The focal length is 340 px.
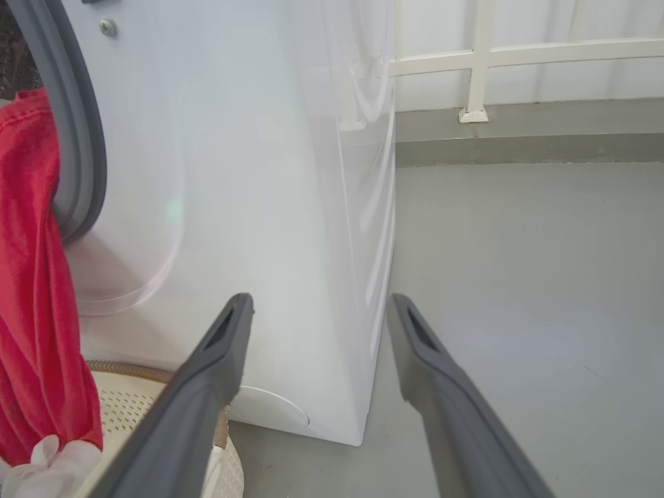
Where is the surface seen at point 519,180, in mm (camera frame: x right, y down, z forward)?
(481, -177, 920)

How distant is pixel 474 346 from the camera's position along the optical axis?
1.711 ft

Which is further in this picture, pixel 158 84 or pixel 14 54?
pixel 14 54

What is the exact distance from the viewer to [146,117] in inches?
8.51

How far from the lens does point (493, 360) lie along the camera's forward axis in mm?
496

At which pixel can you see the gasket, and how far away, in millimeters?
(80, 160), 237 millimeters

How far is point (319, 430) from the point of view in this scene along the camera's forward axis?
1.327 ft

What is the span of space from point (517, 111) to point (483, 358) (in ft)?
2.90

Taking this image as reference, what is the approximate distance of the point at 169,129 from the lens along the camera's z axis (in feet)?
0.68

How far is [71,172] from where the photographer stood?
237mm

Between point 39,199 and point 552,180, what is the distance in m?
1.01

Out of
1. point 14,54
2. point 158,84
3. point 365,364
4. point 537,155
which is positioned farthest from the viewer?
point 537,155

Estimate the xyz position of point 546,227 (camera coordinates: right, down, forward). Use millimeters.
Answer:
(447, -45, 739)

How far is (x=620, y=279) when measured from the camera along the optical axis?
58.6 centimetres

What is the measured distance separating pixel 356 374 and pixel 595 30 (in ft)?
3.55

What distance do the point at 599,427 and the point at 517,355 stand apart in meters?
0.13

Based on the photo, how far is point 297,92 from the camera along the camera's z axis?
0.18 m
